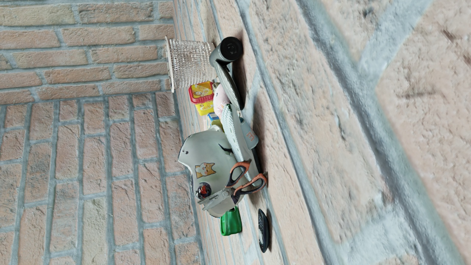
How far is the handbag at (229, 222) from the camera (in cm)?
133.6
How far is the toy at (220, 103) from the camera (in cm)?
120.2
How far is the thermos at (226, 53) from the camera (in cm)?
108.2
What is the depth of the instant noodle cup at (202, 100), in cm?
148.8
